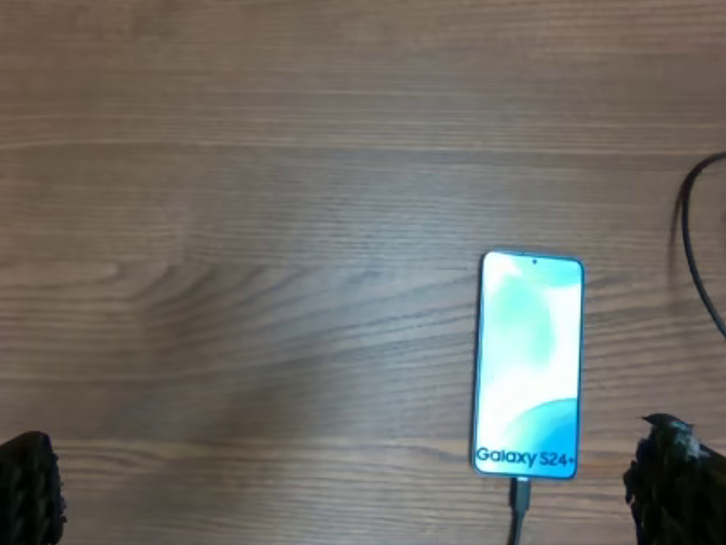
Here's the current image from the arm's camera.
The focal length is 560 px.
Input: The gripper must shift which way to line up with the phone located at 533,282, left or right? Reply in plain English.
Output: Right, judging by the image.
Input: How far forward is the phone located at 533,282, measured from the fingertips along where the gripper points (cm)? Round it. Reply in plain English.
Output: 29 cm from the fingertips.
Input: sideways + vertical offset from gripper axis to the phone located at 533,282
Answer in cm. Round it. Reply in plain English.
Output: Shift 15 cm to the right and 12 cm down.
